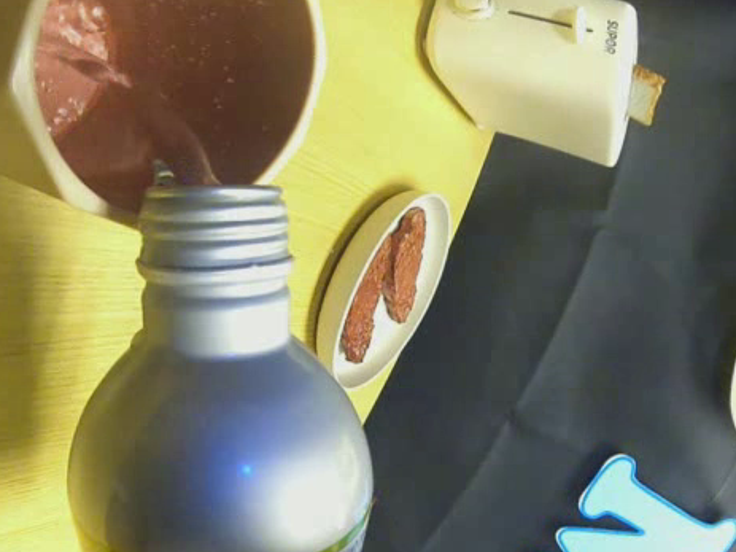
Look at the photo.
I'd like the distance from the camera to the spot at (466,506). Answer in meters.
Around 0.695 m.

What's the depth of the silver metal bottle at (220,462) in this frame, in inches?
I'd say 3.0 in.

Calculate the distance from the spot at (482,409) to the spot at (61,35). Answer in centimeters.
70.3 cm or so.

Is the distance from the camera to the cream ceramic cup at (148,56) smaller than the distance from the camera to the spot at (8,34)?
no

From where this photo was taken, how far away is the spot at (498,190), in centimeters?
It's roughly 75.1 cm from the lens.

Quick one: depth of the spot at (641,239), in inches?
26.7 in.

